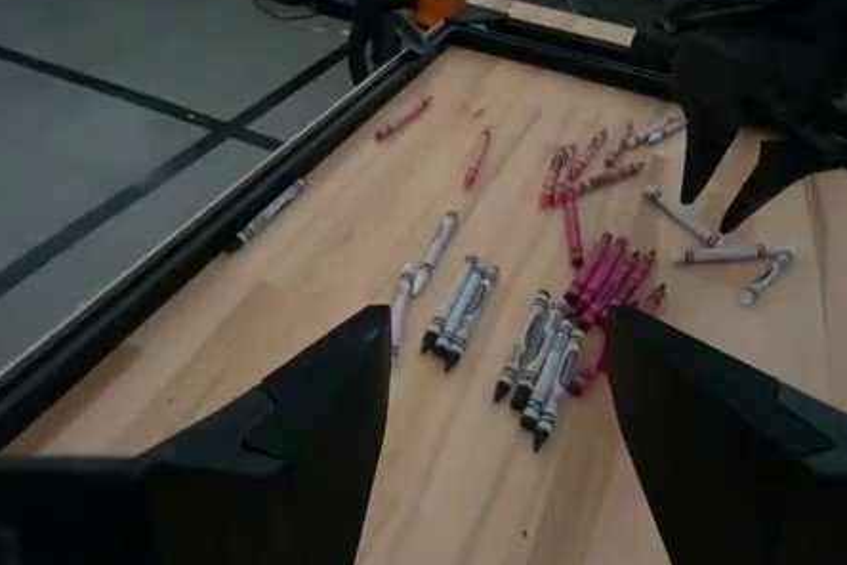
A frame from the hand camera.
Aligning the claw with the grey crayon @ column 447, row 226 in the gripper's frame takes 1.6 centimeters to the left and 9.4 centimeters down.
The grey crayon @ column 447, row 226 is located 33.6 centimeters from the end effector's fingertips.
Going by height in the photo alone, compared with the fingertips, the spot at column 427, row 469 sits lower.
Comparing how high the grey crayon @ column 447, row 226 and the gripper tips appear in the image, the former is higher.
